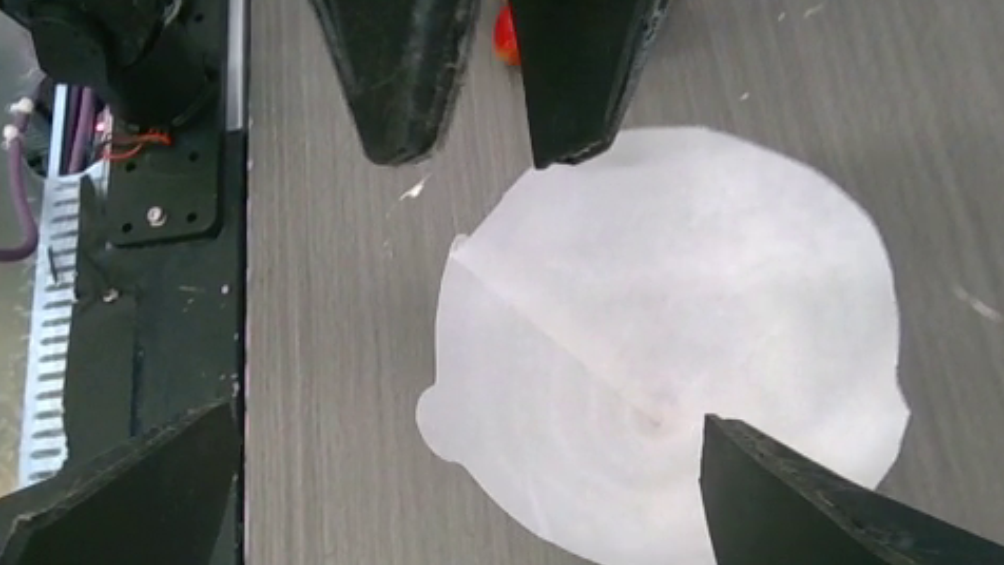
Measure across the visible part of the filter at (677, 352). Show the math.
Physical size ≈ 10.6 cm
Edge pixels: (439, 305), (904, 397)
Apparent size = √((904 − 439)² + (397 − 305)²) = 474 px
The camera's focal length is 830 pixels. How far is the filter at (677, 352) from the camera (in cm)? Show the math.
Depth = focal length × physical size / apparent size = 830 × 10.6 / 474 = 18.6 cm
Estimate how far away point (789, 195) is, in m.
0.194
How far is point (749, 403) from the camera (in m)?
0.187
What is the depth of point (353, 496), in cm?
41.7
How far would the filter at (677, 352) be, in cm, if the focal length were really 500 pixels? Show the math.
Depth = focal length × physical size / apparent size = 500 × 10.6 / 474 = 11.2 cm
